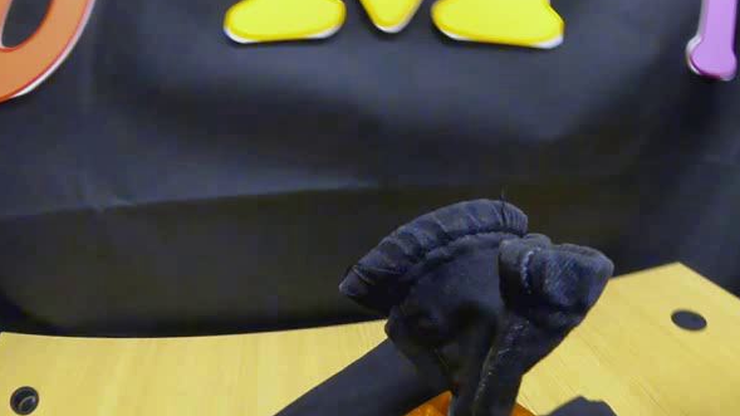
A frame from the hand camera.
What is the depth value of the point at x=201, y=331?
Options: 70.8 centimeters | 40.8 centimeters | 23.5 centimeters
Answer: 40.8 centimeters
Could you estimate how far the point at x=304, y=233 is from the camera?
Options: 23.9 centimeters | 9.4 centimeters | 15.0 centimeters | 38.1 centimeters
Answer: 38.1 centimeters
Would the point at x=195, y=52 be more than 20 centimeters from the camera in this shot?
Options: No | Yes
Answer: Yes
Checking: how far is the point at x=405, y=126 from the point at x=304, y=233?
Options: 9.5 centimeters | 22.4 centimeters | 34.2 centimeters | 14.6 centimeters
Answer: 14.6 centimeters
What distance is the point at x=405, y=126 from the camera at?
Options: 35.9 centimeters | 14.6 centimeters | 22.9 centimeters | 56.2 centimeters
Answer: 35.9 centimeters
quick q: the point at x=378, y=221 under 53 centimeters from the cam?
Options: No | Yes
Answer: Yes
Please tell me the depth of the point at x=132, y=211 as seen from the camera.
Options: 34.6 centimeters | 72.6 centimeters
Answer: 34.6 centimeters
Depth reading at the point at x=297, y=155?
Options: 62.1 centimeters | 35.4 centimeters
Answer: 35.4 centimeters
